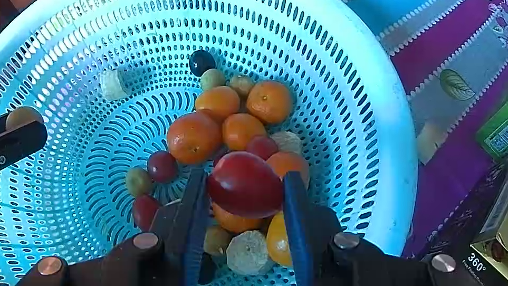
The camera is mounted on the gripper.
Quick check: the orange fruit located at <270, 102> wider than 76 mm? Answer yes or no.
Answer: no
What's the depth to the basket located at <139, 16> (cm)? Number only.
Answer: 28.8
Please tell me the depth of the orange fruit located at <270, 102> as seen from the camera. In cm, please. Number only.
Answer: 27.3
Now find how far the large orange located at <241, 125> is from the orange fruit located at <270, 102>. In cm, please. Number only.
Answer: 3.4
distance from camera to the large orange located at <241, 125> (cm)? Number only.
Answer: 26.0
